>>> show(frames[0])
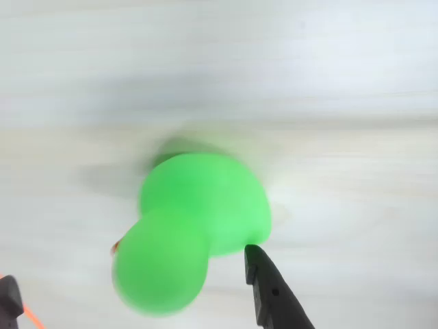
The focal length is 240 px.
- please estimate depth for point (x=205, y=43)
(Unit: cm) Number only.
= 12.4
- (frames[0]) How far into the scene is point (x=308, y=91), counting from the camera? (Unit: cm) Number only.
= 12.4
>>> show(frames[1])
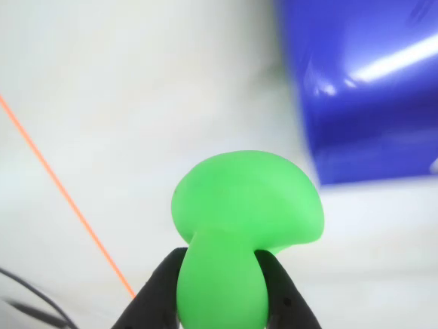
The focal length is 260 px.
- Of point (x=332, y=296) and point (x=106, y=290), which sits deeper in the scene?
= point (x=106, y=290)
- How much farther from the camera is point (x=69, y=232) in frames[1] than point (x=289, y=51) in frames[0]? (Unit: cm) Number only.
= 16.8
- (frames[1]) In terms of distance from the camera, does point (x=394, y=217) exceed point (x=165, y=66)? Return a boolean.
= false
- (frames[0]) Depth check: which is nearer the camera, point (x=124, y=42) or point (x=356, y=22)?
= point (x=356, y=22)
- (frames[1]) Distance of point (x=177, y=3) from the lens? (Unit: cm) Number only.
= 19.8
